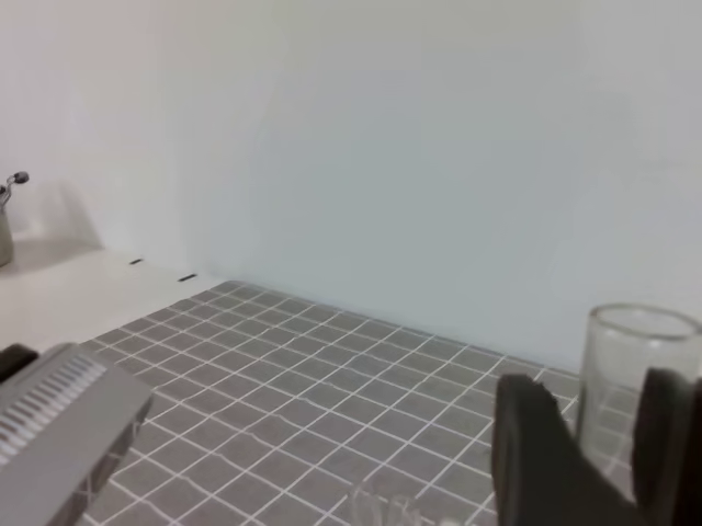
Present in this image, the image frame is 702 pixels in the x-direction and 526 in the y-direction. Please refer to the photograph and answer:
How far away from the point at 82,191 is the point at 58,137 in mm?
107

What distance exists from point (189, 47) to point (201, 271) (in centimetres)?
34.9

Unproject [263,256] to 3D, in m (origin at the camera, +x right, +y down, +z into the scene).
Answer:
(-0.112, -0.036, 0.990)

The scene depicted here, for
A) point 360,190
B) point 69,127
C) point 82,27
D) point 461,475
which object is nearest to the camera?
point 461,475

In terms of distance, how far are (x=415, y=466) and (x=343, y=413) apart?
0.11m

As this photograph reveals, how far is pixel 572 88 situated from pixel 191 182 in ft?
1.99

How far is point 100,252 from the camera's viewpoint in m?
1.25

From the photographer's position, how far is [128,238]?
1.21 metres

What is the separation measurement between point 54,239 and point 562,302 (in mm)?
1035

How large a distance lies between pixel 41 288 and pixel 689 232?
3.033 feet

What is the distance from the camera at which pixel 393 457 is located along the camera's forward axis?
0.60 metres

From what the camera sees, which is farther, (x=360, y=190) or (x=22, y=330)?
(x=22, y=330)

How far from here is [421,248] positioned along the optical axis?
0.80 metres

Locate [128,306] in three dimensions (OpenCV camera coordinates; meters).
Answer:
(-0.309, 0.036, 0.982)

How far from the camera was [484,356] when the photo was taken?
30.43 inches

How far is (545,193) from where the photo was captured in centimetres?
67.9

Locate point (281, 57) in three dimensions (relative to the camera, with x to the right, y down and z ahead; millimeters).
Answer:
(-73, -281, 839)

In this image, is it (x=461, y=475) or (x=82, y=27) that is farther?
(x=82, y=27)

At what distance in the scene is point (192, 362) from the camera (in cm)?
79.7

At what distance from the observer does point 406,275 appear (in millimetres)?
831

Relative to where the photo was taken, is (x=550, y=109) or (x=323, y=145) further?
(x=323, y=145)

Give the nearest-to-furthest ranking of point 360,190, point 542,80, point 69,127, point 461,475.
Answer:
point 461,475, point 542,80, point 360,190, point 69,127

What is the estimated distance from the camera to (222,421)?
66.8 centimetres
